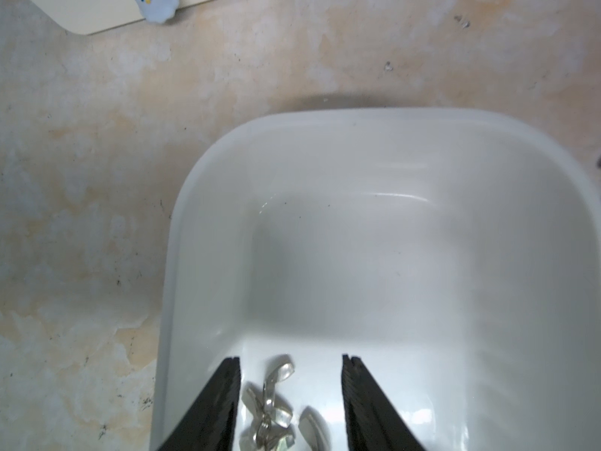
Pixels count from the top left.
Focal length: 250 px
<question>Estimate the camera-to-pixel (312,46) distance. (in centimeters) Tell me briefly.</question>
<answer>17.8 cm or so.</answer>
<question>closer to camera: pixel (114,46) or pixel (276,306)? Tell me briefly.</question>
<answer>Pixel (276,306) sits closer.</answer>
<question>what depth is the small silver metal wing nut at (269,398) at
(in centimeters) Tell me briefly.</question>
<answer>Somewhere near 15.2 cm.</answer>
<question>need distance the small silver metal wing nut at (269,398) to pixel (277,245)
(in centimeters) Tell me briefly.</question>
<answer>Approximately 8.7 cm.</answer>
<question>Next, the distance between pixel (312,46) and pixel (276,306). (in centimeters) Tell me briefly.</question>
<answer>Around 16.9 cm.</answer>
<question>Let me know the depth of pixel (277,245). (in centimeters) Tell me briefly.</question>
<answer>Somewhere near 16.4 cm.</answer>
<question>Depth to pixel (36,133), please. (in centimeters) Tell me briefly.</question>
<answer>It's roughly 19.8 cm from the lens.</answer>
